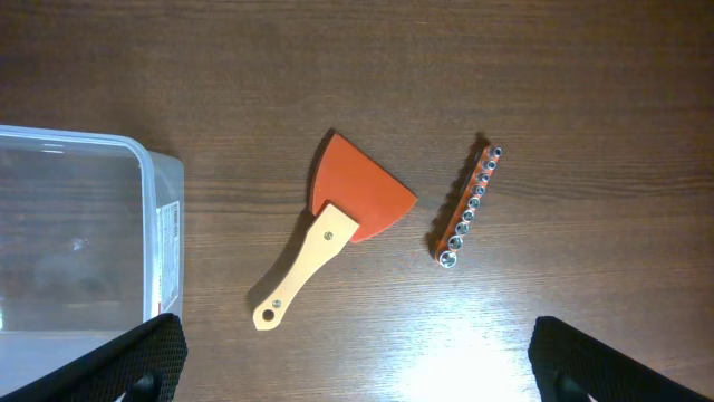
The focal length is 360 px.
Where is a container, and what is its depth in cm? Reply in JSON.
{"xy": [93, 190], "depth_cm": 30.6}
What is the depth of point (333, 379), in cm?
34.8
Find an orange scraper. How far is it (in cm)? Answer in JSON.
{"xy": [360, 200], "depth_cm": 32.7}
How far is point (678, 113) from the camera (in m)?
0.37
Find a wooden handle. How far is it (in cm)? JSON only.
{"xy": [333, 228], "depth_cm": 31.9}
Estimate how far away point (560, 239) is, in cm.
36.7
